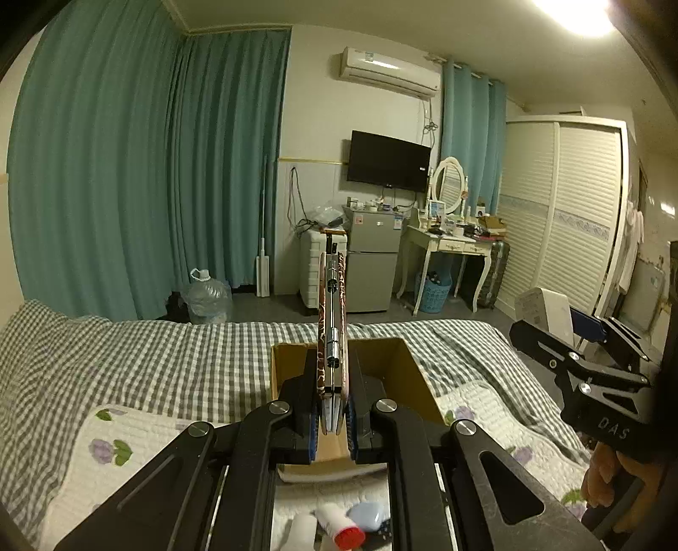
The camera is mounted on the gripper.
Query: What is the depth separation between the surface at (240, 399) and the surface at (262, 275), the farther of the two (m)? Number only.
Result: 1.80
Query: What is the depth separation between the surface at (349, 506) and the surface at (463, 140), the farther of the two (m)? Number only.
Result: 1.61
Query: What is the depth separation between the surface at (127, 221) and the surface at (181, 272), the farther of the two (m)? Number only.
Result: 0.83
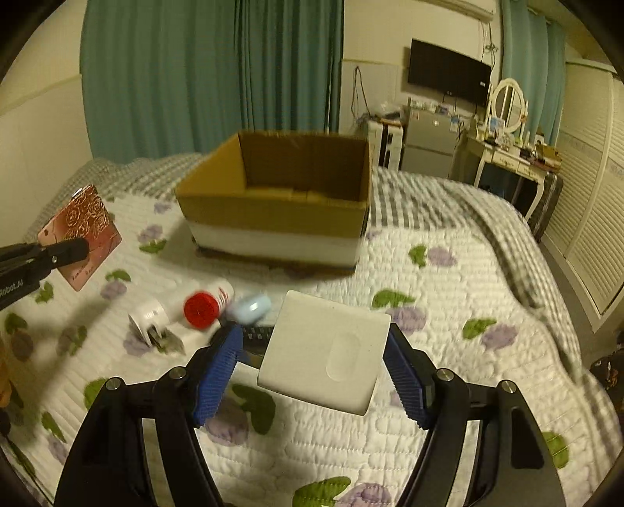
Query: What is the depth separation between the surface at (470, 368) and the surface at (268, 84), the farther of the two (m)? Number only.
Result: 1.52
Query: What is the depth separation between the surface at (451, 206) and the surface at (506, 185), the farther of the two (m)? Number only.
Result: 1.20
